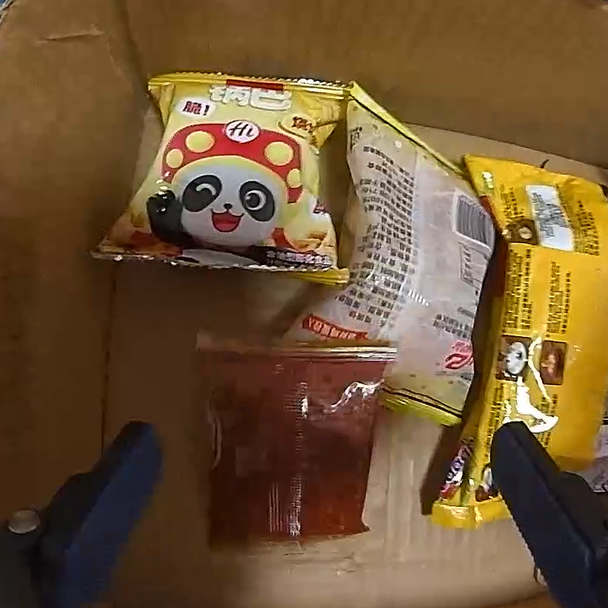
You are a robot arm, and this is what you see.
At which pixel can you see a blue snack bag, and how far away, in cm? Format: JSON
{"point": null, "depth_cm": null}
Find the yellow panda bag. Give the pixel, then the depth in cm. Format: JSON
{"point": [238, 178], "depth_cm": 14}
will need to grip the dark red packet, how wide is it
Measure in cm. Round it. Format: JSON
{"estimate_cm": 5}
